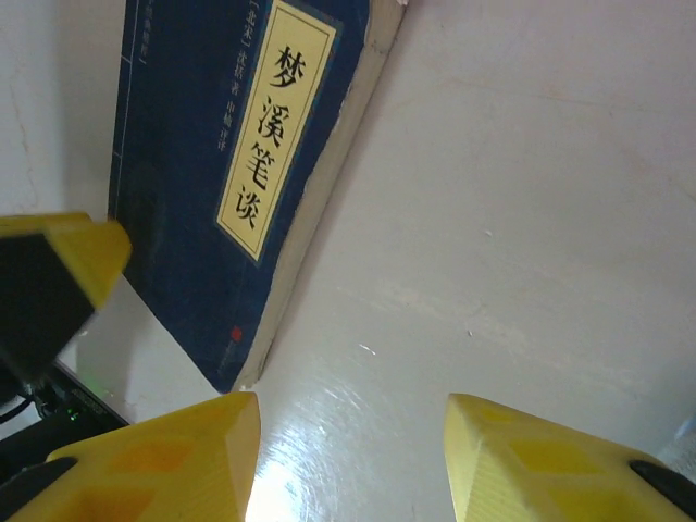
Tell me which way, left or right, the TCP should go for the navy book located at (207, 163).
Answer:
In this image, the navy book located at (207, 163) sits on the gripper's left.
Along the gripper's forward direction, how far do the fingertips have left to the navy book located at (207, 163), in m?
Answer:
The along-axis distance from the fingertips to the navy book located at (207, 163) works out to 0.113 m.
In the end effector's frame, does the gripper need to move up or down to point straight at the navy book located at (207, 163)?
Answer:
To aim directly at the navy book located at (207, 163), the end effector must shift, in its own frame, up.
